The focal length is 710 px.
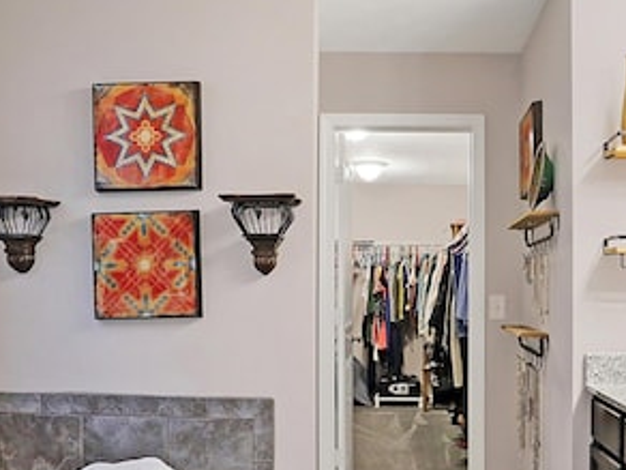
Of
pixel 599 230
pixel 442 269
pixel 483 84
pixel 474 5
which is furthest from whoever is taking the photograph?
pixel 442 269

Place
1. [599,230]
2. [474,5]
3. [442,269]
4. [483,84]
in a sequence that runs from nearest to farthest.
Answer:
[599,230] < [474,5] < [483,84] < [442,269]

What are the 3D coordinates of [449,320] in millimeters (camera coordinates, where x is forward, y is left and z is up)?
(6256, -1245, -781)

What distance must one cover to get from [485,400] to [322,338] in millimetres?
908

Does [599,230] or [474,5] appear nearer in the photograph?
[599,230]

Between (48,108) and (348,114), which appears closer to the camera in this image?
(48,108)

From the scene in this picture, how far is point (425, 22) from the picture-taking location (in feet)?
10.8

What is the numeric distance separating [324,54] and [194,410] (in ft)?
6.65

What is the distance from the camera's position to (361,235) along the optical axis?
7759 millimetres

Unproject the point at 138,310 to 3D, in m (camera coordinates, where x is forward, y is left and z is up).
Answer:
(2.62, 0.61, -0.28)

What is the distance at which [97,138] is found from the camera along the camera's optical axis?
8.82ft

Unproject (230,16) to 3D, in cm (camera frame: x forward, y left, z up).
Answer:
(268, 28, 77)

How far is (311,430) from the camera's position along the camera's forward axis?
8.35 feet

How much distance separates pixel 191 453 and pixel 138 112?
1.23 m

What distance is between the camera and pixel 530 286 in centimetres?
326

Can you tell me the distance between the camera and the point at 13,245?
8.61 ft

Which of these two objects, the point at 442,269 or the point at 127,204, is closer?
the point at 127,204

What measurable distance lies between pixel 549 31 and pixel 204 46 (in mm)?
1388

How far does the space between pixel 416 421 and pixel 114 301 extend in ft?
14.2

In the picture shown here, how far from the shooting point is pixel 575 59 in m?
2.47

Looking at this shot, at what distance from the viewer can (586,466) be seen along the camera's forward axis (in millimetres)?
2349

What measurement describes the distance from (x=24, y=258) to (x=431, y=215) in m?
5.57

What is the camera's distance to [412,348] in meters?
7.31
